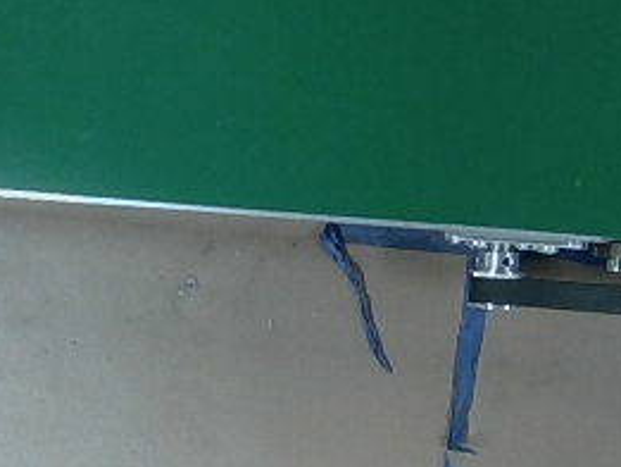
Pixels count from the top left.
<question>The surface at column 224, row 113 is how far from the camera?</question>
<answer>That's 0.385 metres.</answer>
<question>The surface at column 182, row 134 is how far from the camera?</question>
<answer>That's 0.385 metres.</answer>
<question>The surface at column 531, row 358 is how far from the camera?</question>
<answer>That's 0.452 metres.</answer>
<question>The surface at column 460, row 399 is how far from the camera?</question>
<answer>That's 0.452 metres.</answer>
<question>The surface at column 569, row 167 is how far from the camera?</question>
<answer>That's 0.381 metres.</answer>
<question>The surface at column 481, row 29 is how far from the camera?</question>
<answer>That's 0.384 metres.</answer>
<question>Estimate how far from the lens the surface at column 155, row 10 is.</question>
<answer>Its depth is about 0.386 metres.</answer>
